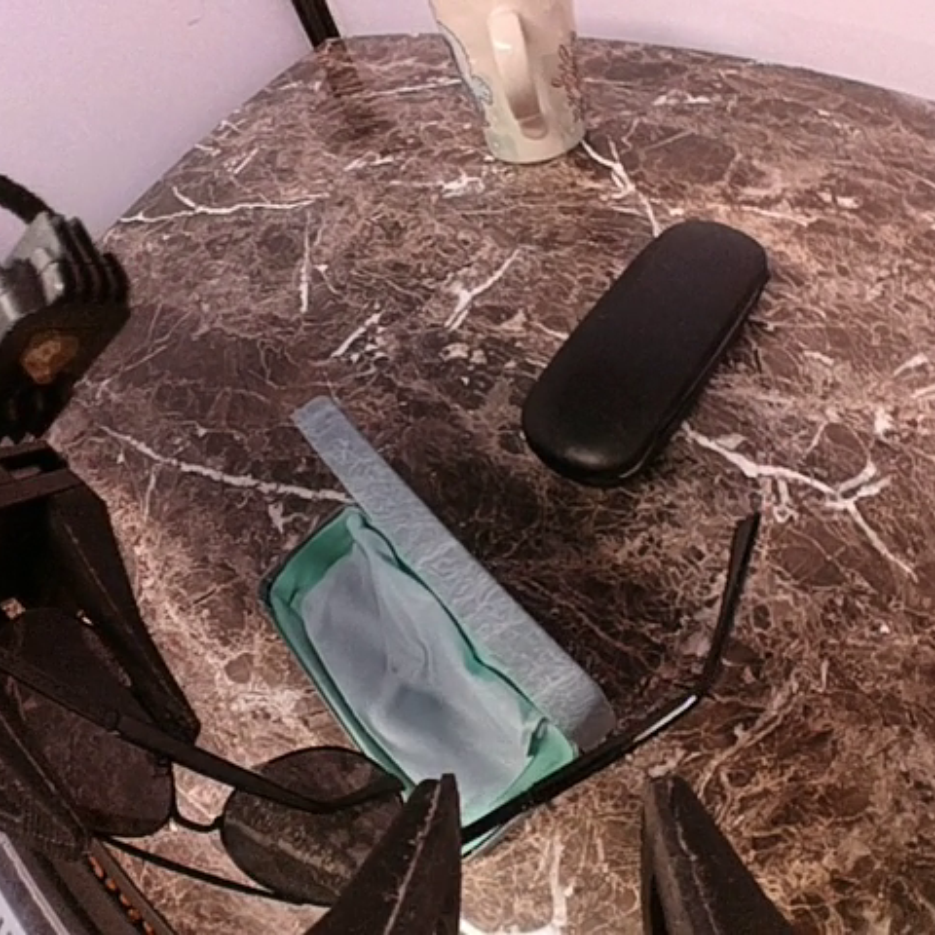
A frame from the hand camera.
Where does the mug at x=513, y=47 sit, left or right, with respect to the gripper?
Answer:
left
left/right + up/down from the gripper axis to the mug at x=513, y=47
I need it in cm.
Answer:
2.1 centimeters left, then 16.0 centimeters up
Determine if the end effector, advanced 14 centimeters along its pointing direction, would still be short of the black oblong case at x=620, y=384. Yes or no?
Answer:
yes
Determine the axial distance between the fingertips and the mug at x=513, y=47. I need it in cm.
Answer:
32.7 centimeters
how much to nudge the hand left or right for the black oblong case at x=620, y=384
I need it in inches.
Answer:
1.2 inches right
